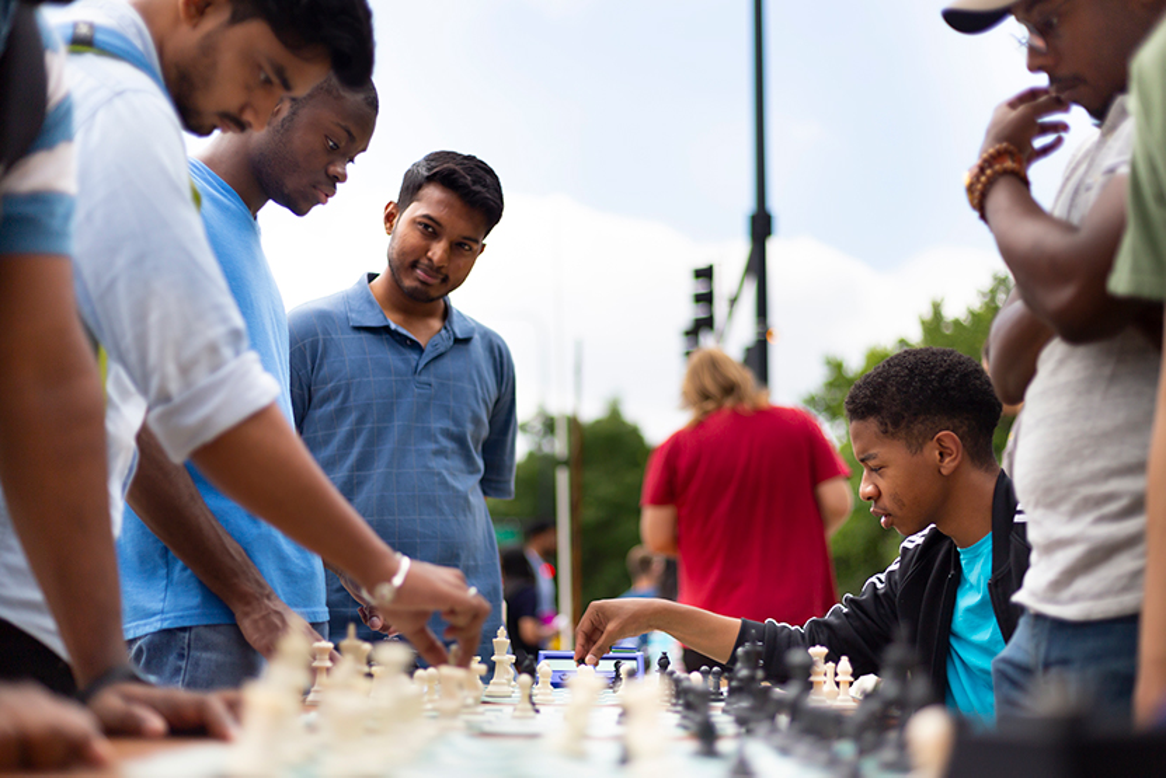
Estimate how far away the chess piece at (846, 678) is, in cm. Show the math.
Edges: (845, 655), (845, 707)
True size ≈ 11.5 cm
Size in pixels = 707 − 655 = 52 px
Focal length ≈ 970 px
Distance from the camera = focal length × true size / size in pixels = 970 × 11.5 / 52 = 214.5 cm
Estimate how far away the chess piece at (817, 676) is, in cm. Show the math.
Edges: (818, 645), (815, 700)
True size ≈ 11.9 cm
Size in pixels = √((818 − 815)² + (700 − 645)²) = 55 px
Distance from the camera = focal length × true size / size in pixels = 970 × 11.9 / 55 = 209.9 cm
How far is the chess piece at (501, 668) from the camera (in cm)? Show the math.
Edges: (503, 625), (492, 698)
True size ≈ 16.5 cm
Size in pixels = √((503 − 492)² + (698 − 625)²) = 74 px
Distance from the camera = focal length × true size / size in pixels = 970 × 16.5 / 74 = 216.3 cm
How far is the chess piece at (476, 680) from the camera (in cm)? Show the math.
Edges: (480, 656), (473, 703)
True size ≈ 9.0 cm
Size in pixels = √((480 − 473)² + (703 − 656)²) = 48 px
Distance from the camera = focal length × true size / size in pixels = 970 × 9.0 / 48 = 181.9 cm
